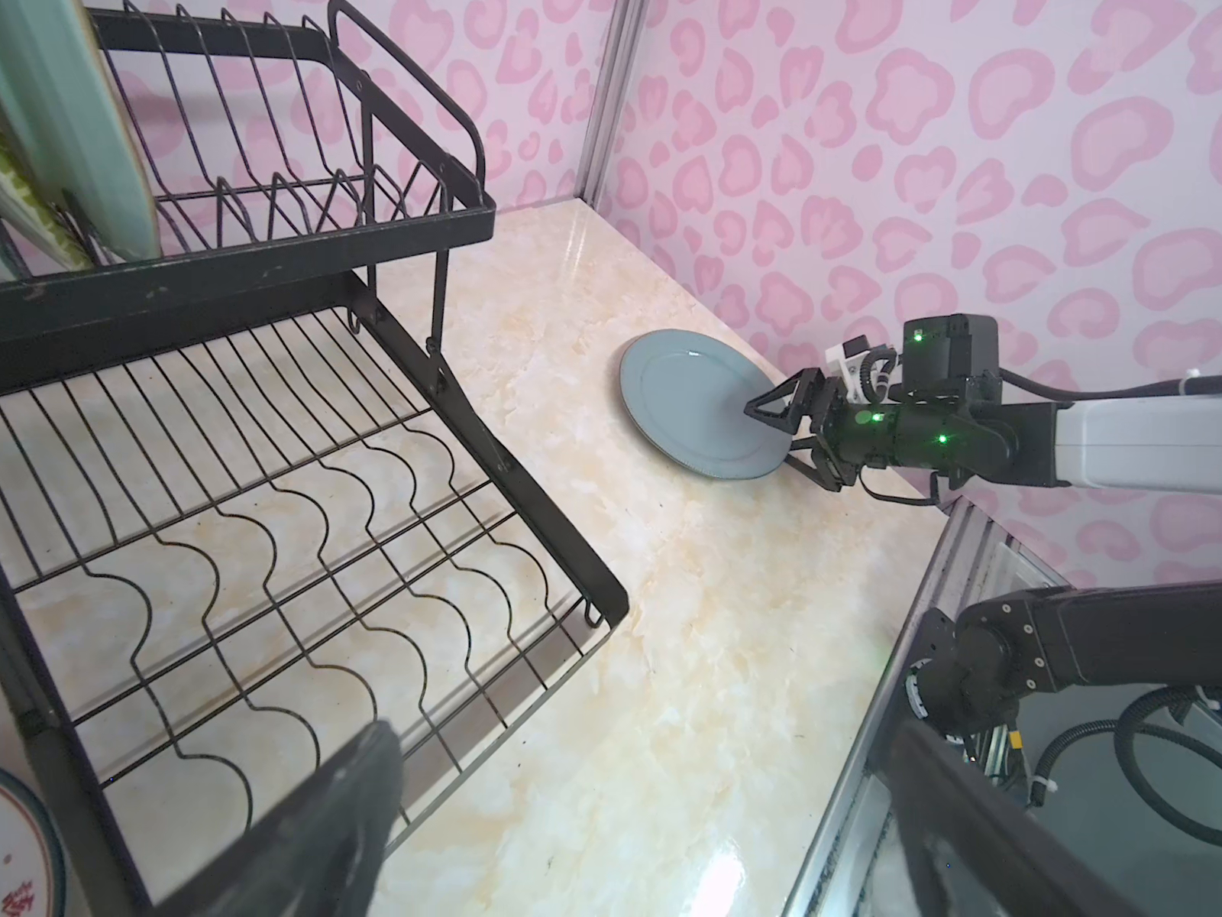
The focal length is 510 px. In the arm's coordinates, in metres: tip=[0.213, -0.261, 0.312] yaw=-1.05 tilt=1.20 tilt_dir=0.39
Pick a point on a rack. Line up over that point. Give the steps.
Rack: pixel (255, 545)
Where the gripper would land: (476, 881)
Offset right in the picture ≈ -0.194 m
Offset up in the picture ≈ 0.180 m
Picture right, in the arm's axes = (cos(yaw), sin(yaw)) = (cos(-1.05), sin(-1.05)) = (0.498, -0.867)
Picture up, in the arm's axes = (-sin(yaw), cos(yaw)) = (0.867, 0.498)
Move = offset right · picture right + offset up · picture up = -0.194 · (0.498, -0.867) + 0.180 · (0.867, 0.498) = (0.059, 0.258) m
New position = tip + move = (0.213, -0.261) + (0.059, 0.258) = (0.272, -0.003) m
Distance to move = √(0.059² + 0.258²) = 0.265 m
Lined up already (within 0.02 m)? 0.265 ≥ 0.02, so no
